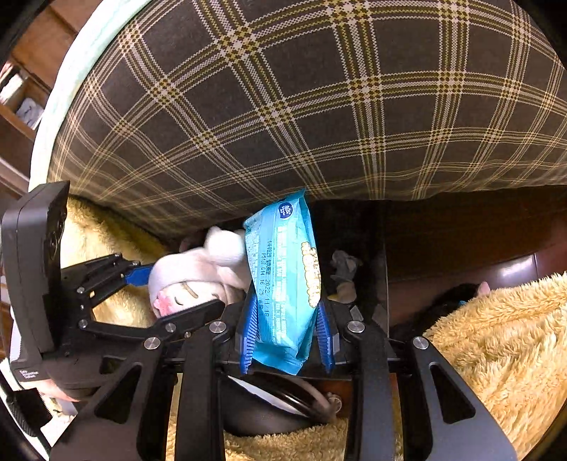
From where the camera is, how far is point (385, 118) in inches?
3.79

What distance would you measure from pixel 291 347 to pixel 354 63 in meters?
0.130

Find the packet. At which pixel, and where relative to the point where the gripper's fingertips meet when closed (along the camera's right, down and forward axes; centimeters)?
(283, 248), offset (-0.1, -3.0, -2.6)

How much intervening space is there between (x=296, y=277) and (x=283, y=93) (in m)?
0.087

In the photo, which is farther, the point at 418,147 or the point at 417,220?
the point at 417,220

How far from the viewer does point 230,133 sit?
0.116m

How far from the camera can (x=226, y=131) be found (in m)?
0.115

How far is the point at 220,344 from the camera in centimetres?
6.9

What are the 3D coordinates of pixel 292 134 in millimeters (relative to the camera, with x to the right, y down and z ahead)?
(6, -57, 117)

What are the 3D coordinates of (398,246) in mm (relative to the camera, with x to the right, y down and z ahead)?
(174, 19, 296)

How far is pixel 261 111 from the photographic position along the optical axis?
101 millimetres

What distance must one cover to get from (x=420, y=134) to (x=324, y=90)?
65 millimetres

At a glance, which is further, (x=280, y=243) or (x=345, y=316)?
(x=280, y=243)

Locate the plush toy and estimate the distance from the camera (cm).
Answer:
(197, 273), 14.7 cm

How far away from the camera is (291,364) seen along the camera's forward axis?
96 mm

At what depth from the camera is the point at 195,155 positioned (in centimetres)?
13.6

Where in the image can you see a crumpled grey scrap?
[343, 270]

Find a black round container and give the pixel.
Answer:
(268, 407)

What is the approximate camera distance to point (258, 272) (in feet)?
0.349

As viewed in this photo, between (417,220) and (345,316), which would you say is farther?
(417,220)

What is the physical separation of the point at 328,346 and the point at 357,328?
1.3cm
